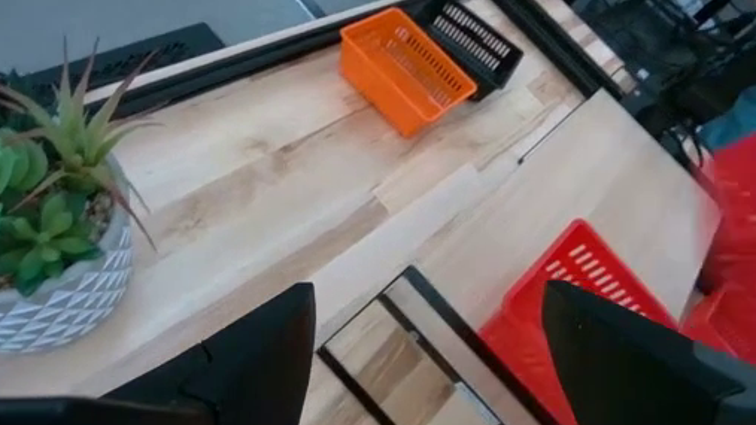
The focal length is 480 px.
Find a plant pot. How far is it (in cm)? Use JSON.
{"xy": [0, 321], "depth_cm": 27.6}
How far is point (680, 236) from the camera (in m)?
0.49
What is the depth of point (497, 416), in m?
0.31
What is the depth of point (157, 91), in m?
0.48
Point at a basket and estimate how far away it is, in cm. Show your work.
Pixel: (477, 48)
Opposite edges: (426, 4), (505, 83)
Span in pixels = √((505 − 426)² + (83 − 4)²) = 112 px
Actual span ≈ 16.9 cm
Depth = focal length × actual span ÷ span in pixels = 480 × 16.9 ÷ 112 = 72.4 cm
